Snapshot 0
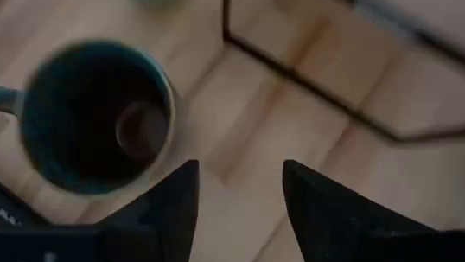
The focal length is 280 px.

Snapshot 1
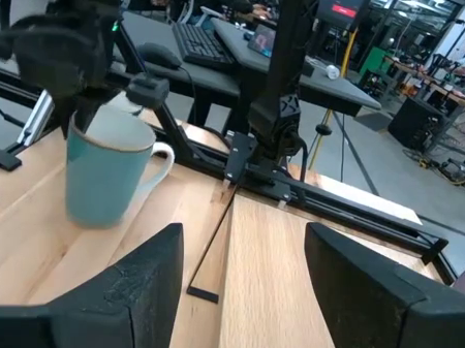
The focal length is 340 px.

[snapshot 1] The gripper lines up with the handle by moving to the left.
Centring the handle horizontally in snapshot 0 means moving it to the right.
